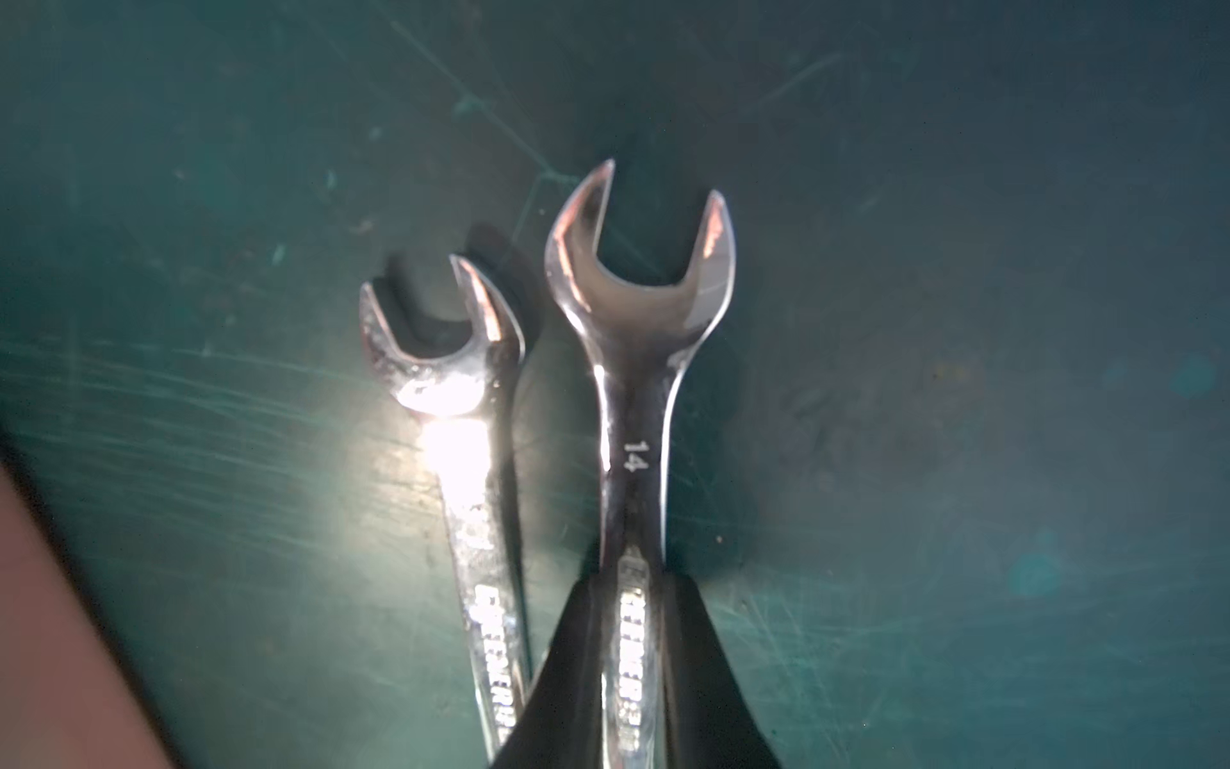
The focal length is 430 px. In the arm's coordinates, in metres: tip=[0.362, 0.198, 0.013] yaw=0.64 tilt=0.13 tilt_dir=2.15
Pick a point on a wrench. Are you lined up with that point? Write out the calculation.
Wrench: at (642, 327)
Where the gripper would land: (633, 625)
Error right in the picture ≈ -0.001 m
Error up in the picture ≈ 0.063 m
Picture right, in the arm's axes = (cos(yaw), sin(yaw)) = (cos(0.64), sin(0.64)) = (0.802, 0.597)
Picture up, in the arm's axes = (-sin(yaw), cos(yaw)) = (-0.597, 0.802)
Move = error right × picture right + error up × picture up = -0.001 × (0.802, 0.597) + 0.063 × (-0.597, 0.802) = (-0.038, 0.050) m
New position = tip + move = (0.362, 0.198) + (-0.038, 0.050) = (0.324, 0.248) m
Length of the move = √((-0.038)² + 0.050²) = 0.063 m
Lined up (within 0.02 m)? 0.063 ≥ 0.02, so no
